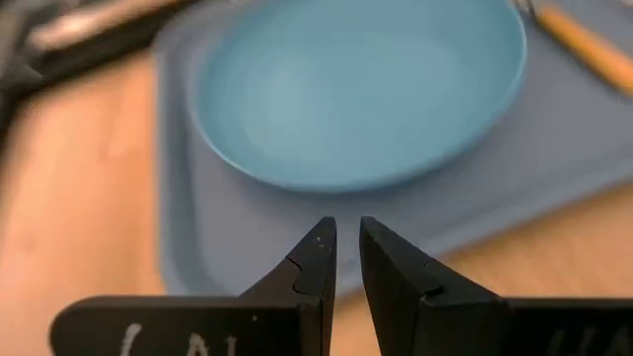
**Camera distance of the surface at (554, 34)? Measure in cm. Number only.**
24.7

**Camera distance of the plate near (356, 90)? Measure in cm. Number only.**
26.4

**Camera distance of the surface at (366, 158)? Measure in cm. Number only.**
22.7

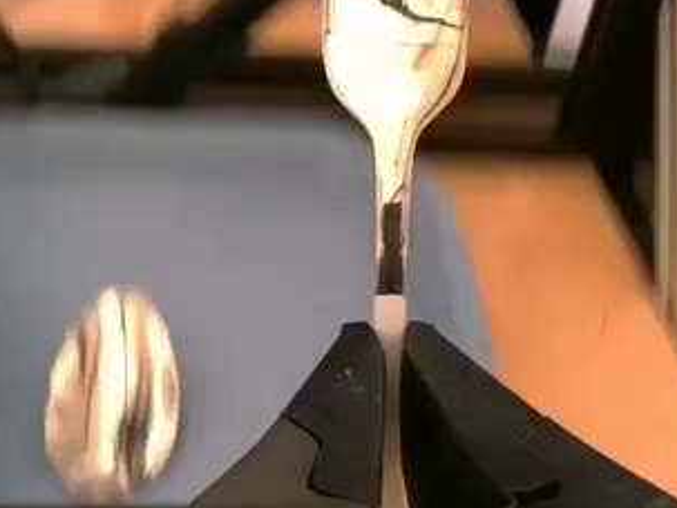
**Camera distance of the surface at (378, 119)? Measure in cm. Number only.**
10.2

**Camera distance of the surface at (119, 249)? Measure in cm. Number only.**
29.0

**Camera distance of the surface at (54, 269)? Measure in cm. Number only.**
27.8

